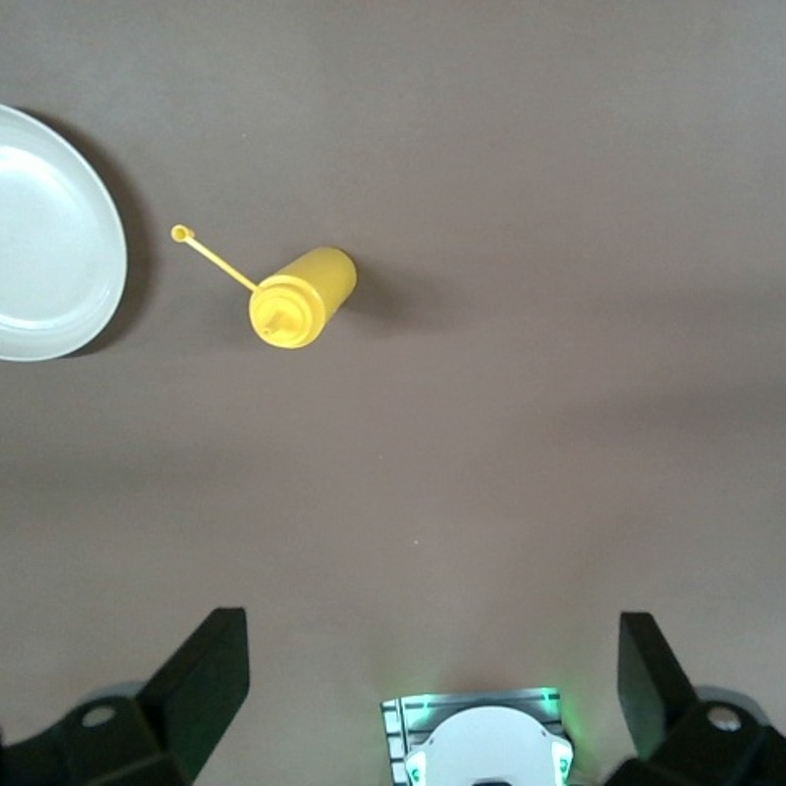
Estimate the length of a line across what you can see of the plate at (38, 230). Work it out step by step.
Physical span ≈ 18.7 cm
Opposite edges: (39, 123), (39, 359)
Span in pixels = 359 - 123 = 236 px
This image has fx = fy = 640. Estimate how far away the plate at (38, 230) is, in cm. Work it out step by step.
Distance from the camera = focal length · physical span / span in pixels = 640 · 18.7 / 236 = 50.7 cm
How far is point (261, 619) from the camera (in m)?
0.65
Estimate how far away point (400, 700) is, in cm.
69.3
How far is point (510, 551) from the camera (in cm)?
63.1
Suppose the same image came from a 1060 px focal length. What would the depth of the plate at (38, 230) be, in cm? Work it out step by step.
Distance from the camera = focal length · physical span / span in pixels = 1060 · 18.7 / 236 = 84.0 cm
